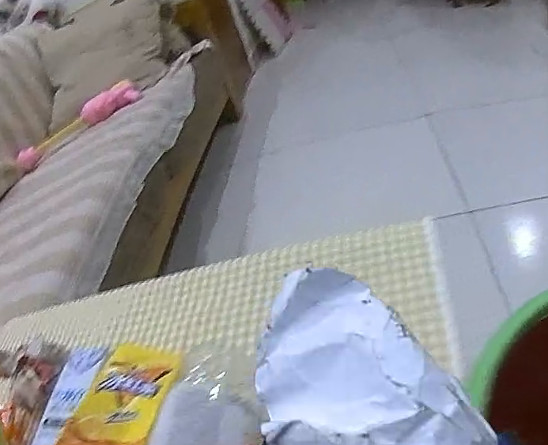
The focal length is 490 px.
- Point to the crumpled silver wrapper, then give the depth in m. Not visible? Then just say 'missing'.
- (372, 434), 0.09 m
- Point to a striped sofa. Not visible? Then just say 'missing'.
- (1, 141)
